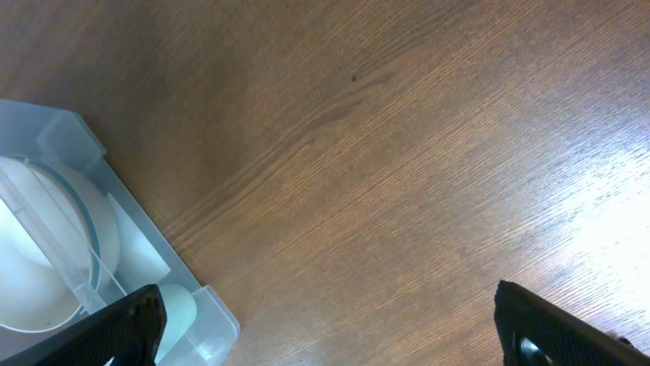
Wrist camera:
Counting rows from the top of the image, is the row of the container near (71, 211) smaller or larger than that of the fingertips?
Smaller

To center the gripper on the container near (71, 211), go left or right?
Left

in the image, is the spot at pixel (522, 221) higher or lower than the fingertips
Higher

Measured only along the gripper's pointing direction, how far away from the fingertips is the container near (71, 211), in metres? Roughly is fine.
About 0.21 metres

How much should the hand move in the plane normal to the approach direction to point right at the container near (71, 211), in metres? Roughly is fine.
0.26 metres to the left, then 0.09 metres down

